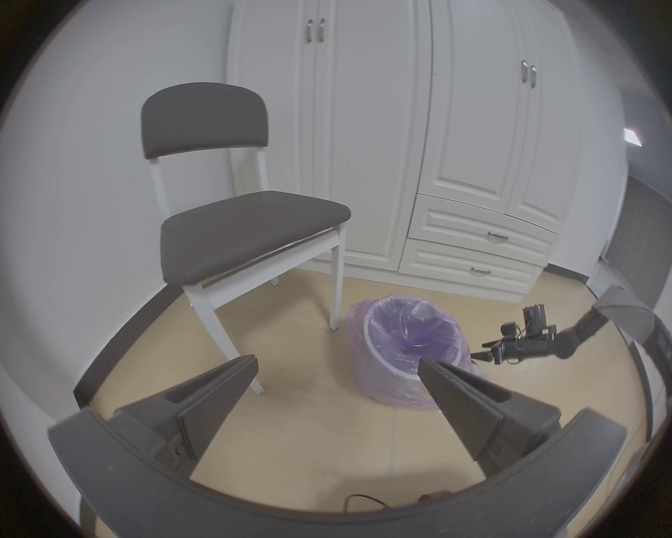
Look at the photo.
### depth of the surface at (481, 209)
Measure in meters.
0.575 meters

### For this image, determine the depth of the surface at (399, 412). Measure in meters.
0.409 meters

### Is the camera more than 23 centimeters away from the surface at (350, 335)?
yep

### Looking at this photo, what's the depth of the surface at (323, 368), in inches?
20.6 inches

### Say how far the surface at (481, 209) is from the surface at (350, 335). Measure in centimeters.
68.4 centimeters

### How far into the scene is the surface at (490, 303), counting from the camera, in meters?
0.767 meters

